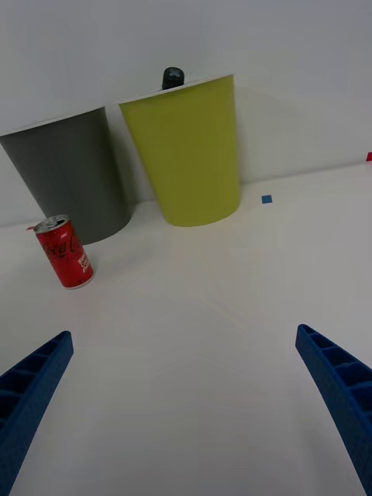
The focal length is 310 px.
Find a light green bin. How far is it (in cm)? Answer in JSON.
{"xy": [187, 150], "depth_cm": 47.9}
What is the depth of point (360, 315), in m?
0.306
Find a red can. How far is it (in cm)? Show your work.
Location: (64, 251)
Edge pixels: (46, 220), (85, 283)
Size in the image = √((85 - 46)² + (283 - 220)²) = 74 px
True size ≈ 11.1 cm
Distance = focal length · true size / size in the image = 310 · 11.1 / 74 = 46.5 cm
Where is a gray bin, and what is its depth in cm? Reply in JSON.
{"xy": [70, 175], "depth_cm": 52.6}
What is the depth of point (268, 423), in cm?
23.8
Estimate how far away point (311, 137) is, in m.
0.623
